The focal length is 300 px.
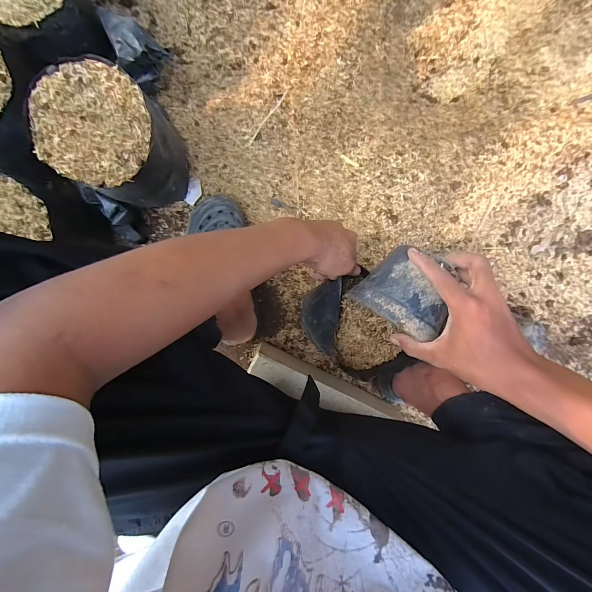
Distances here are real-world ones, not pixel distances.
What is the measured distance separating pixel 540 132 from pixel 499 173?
85 millimetres

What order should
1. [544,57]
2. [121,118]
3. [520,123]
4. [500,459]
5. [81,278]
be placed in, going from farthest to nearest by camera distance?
[544,57] > [520,123] > [121,118] > [500,459] > [81,278]

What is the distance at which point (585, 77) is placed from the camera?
54.6cm

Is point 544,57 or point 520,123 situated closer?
point 520,123

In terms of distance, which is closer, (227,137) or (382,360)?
(382,360)

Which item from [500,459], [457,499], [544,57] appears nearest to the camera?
[457,499]

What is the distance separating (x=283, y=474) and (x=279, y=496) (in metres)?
0.02

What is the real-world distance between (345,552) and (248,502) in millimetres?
83

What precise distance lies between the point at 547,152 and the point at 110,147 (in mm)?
651

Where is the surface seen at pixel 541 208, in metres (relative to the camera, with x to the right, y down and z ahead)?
(0.439, -0.155, 0.538)

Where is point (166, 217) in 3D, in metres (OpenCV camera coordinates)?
(-0.253, -0.153, 0.586)

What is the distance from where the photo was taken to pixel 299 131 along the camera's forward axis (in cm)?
55.5

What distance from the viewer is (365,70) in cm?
51.9

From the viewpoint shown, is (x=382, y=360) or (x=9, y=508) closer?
(x=9, y=508)

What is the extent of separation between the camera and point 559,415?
0.841 ft

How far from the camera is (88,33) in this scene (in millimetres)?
471

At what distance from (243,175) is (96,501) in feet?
1.74

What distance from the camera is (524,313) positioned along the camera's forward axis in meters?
0.64

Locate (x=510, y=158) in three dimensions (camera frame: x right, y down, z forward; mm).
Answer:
(336, -215, 470)

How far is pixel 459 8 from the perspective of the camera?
60.7 cm

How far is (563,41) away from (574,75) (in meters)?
0.06

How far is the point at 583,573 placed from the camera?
0.24m

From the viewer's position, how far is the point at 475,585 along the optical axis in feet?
0.92
